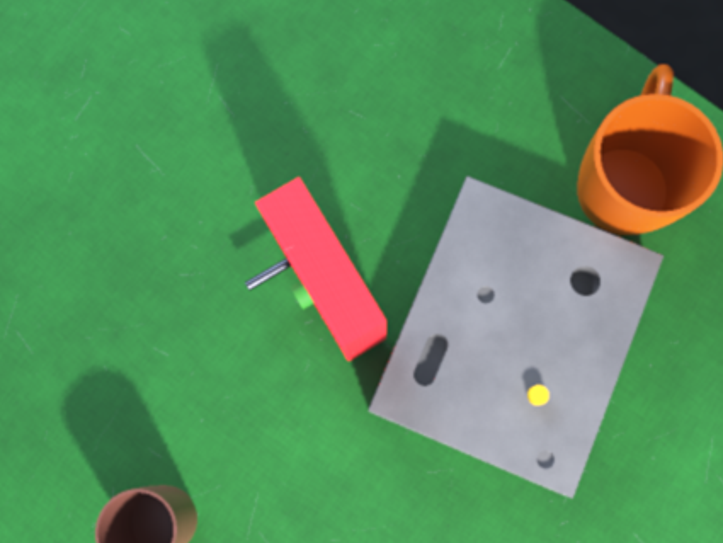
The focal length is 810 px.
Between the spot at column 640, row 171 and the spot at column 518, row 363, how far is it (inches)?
About 7 inches.
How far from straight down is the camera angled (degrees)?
About 11°.
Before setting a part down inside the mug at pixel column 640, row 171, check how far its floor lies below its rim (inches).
About 3 inches.
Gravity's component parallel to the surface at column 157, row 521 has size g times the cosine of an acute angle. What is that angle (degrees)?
About 90°.
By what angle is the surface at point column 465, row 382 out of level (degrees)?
About 0°.
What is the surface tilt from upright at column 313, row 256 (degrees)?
About 90°.
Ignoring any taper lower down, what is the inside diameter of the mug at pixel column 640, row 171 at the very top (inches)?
About 3 inches.
